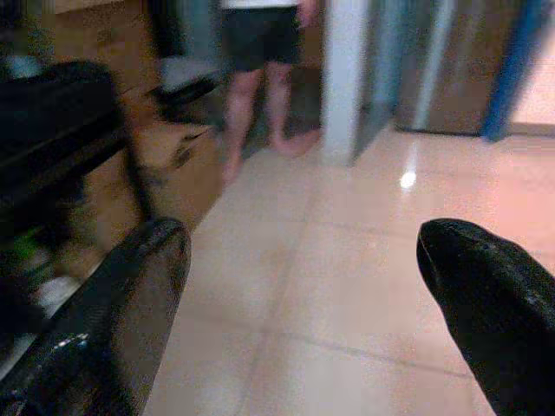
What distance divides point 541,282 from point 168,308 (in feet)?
0.248

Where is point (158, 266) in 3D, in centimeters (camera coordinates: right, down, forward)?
(-2.6, 1.4, 7.8)

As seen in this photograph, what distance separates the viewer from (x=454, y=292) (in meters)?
0.082

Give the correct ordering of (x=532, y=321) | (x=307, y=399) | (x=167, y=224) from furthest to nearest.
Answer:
(x=307, y=399) > (x=167, y=224) > (x=532, y=321)

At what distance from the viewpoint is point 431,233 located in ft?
0.303

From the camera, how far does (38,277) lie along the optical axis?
37.21 inches

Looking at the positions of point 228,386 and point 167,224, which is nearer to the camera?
point 167,224

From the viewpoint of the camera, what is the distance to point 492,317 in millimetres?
70

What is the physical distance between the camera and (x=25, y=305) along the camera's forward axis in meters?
0.838

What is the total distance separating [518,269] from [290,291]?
3.264 feet

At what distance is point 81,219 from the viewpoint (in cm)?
99.8

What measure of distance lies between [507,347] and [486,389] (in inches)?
0.76

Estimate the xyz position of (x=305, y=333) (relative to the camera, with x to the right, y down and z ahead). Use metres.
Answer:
(0.074, 0.341, 0.930)

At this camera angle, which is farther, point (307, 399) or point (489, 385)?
point (307, 399)

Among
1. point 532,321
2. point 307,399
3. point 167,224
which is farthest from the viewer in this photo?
point 307,399

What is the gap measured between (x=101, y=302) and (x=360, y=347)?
93.2 cm

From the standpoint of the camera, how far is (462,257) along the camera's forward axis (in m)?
0.077

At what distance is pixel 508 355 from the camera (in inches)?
2.69

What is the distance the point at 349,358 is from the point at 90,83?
947 millimetres

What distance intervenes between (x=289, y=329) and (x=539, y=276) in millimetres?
932

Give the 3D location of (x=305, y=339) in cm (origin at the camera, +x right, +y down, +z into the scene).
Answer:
(7.4, 35.3, 91.9)

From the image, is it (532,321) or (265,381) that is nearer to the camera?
(532,321)

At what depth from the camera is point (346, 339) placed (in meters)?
0.910
